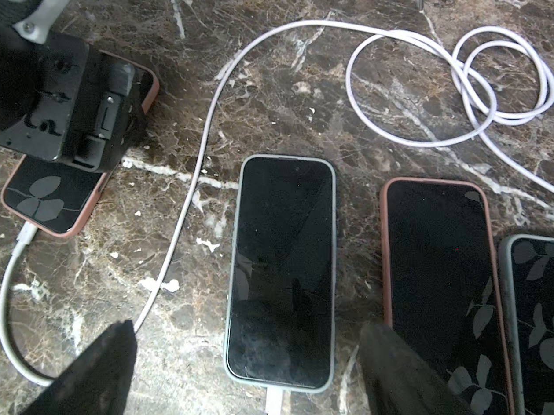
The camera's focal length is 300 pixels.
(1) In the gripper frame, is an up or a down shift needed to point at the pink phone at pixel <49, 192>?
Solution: Go down.
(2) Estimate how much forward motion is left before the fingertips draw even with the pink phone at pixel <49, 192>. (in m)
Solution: Around 0.137 metres to go.
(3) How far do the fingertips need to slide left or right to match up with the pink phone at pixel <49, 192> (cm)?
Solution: It's 15.5 centimetres left.
